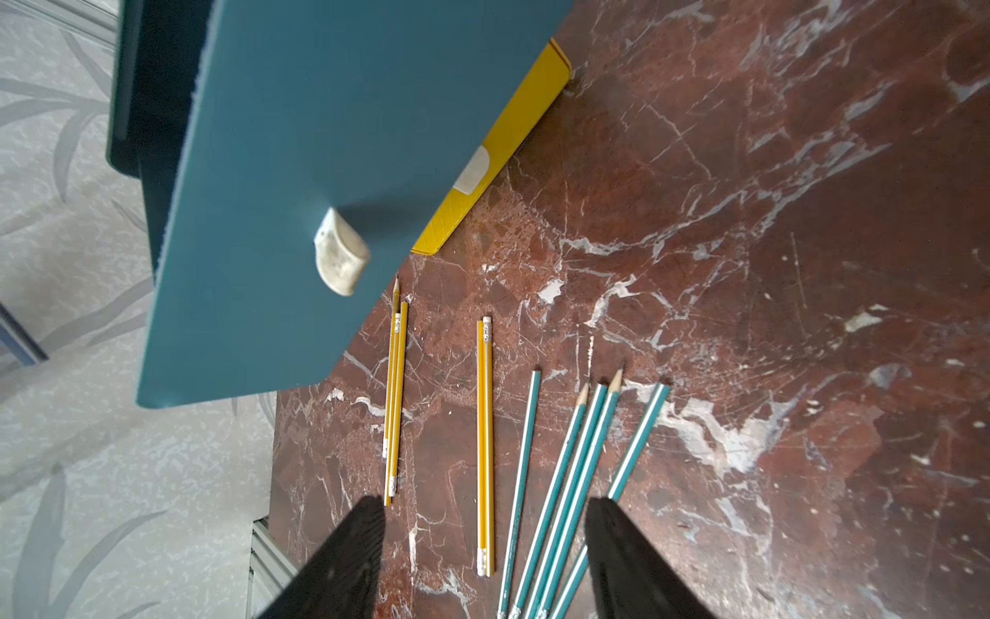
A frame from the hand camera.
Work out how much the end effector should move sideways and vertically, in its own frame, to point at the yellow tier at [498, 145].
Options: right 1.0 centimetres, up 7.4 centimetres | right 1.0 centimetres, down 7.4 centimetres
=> right 1.0 centimetres, up 7.4 centimetres
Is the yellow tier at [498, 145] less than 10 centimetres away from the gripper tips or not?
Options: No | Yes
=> No
